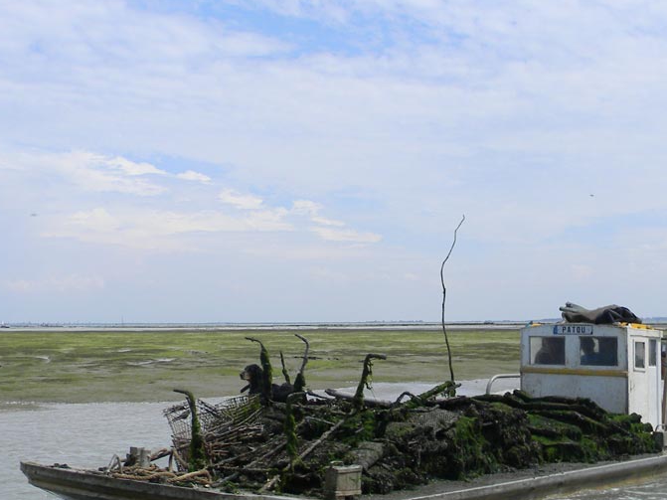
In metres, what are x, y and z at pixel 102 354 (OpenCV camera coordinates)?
(-12.98, 5.90, 48.87)

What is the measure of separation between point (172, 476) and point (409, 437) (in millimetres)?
3509

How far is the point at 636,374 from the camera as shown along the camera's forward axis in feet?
53.4

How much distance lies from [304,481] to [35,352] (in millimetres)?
44498

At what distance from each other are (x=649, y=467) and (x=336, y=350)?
40.8 meters

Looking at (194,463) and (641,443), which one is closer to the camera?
(194,463)

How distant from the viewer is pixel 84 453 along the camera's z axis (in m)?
16.6

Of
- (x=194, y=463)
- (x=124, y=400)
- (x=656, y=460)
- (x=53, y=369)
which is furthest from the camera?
(x=53, y=369)

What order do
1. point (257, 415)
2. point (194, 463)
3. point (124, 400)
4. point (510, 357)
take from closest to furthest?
point (194, 463), point (257, 415), point (124, 400), point (510, 357)

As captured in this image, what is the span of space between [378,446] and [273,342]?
5660 cm

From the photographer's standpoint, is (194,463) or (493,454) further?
(493,454)

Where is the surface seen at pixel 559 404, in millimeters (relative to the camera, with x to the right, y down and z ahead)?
(3811, 2626, 15457)

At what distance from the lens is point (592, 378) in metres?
16.5

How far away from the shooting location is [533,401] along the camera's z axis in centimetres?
1549

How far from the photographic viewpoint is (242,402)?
13551mm

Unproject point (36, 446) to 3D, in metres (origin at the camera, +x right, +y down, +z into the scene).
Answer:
(-6.05, 4.02, 17.57)

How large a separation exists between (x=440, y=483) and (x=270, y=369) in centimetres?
308

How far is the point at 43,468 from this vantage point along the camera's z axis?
10550mm

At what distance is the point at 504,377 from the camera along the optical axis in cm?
1784

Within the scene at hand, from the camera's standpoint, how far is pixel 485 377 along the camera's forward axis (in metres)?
36.0

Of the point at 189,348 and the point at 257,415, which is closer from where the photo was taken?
the point at 257,415

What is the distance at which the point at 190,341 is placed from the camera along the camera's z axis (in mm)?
70740

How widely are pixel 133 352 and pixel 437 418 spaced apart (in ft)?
133
